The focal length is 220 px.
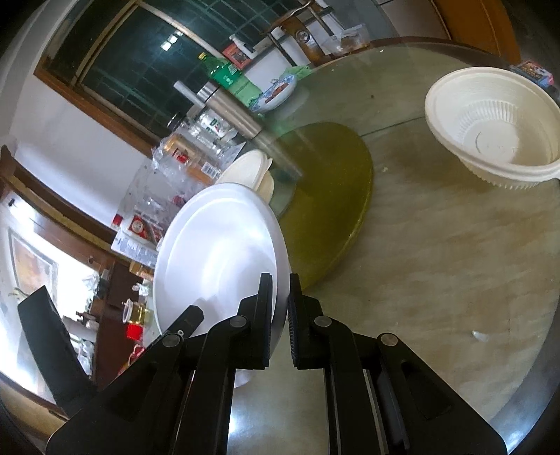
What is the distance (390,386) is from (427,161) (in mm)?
235

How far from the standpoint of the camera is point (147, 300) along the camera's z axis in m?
0.581

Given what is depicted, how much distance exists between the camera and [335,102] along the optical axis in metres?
0.378

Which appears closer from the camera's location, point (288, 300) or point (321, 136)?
point (288, 300)

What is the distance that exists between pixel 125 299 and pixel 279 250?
1.602m

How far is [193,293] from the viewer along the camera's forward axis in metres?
0.184

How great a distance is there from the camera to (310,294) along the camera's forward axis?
22.5 centimetres

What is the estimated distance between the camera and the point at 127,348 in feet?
3.059

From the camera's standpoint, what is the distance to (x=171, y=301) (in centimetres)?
17.3

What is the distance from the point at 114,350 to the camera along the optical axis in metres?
0.854

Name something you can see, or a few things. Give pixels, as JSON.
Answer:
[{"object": "ribbed bowl", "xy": [497, 130]}]

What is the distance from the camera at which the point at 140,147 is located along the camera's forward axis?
4.421 feet

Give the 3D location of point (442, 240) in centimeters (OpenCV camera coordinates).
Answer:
(14.8, 1.1, 15.2)

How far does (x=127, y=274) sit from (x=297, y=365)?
5.783ft

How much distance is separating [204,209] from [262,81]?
1591mm

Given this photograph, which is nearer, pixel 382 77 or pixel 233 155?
pixel 382 77

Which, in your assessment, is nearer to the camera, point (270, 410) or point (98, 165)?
point (270, 410)

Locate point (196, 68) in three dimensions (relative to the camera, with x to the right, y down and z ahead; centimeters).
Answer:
(-62.3, -123.4, 123.7)
